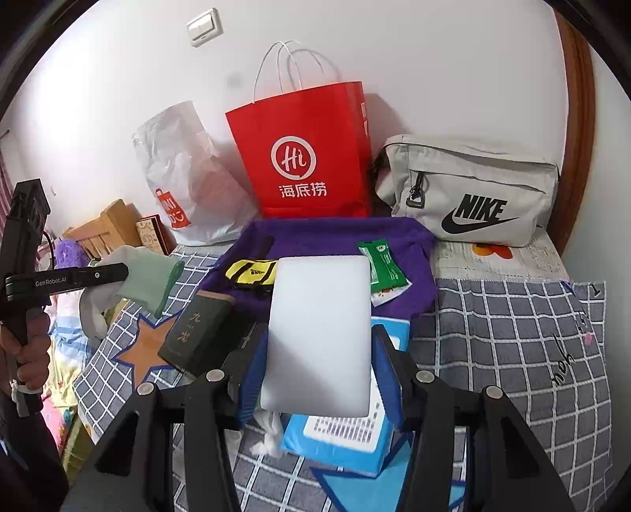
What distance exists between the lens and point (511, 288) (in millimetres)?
290

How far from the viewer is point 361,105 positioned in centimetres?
35.3

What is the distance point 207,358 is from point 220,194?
0.329m

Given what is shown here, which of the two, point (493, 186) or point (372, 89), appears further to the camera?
point (372, 89)

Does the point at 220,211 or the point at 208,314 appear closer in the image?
the point at 208,314

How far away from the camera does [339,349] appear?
4.03 inches

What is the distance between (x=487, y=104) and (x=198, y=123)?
1.865 feet

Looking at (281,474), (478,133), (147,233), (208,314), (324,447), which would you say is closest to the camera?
(324,447)

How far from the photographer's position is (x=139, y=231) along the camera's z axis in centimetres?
80.3

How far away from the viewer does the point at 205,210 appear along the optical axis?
0.441 m

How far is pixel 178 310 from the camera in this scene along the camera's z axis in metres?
0.397

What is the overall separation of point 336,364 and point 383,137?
46.7 cm

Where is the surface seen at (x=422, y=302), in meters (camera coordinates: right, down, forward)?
(0.125, 0.042, 0.279)

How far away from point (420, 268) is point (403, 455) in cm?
24.3

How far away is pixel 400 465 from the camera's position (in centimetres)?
17.3

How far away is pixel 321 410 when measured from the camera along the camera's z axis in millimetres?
94

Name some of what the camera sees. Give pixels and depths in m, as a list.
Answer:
- white sponge block (320, 335): 0.107 m
- dark green box (197, 331): 0.273 m
- grey Nike pouch (469, 189): 0.319 m
- blue box (347, 433): 0.168 m

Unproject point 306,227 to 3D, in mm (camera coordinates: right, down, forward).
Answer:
(-27, -78, 459)
